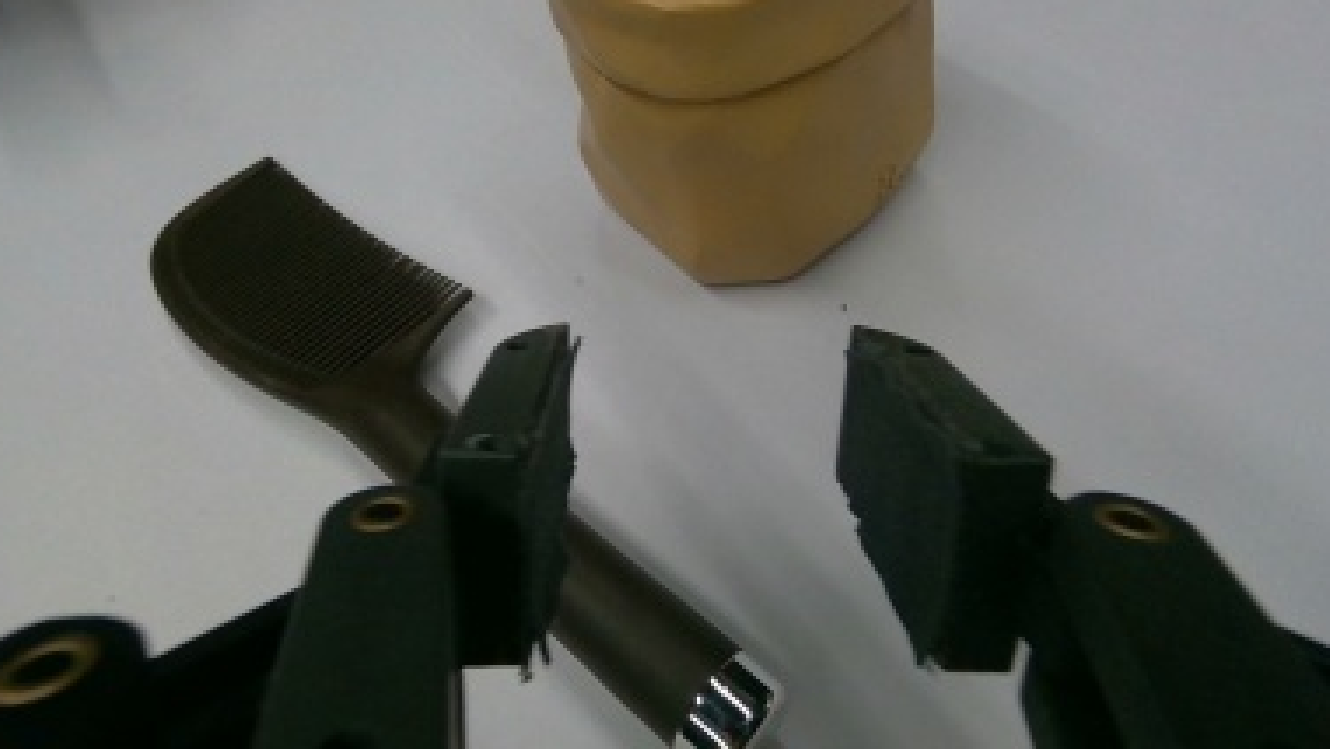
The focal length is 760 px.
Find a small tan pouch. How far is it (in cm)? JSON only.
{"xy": [743, 15], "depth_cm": 12.4}
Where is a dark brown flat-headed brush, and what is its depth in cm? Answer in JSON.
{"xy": [316, 313], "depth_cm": 19.1}
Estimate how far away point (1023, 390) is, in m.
0.157
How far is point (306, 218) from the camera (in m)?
0.217
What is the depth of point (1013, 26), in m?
0.221
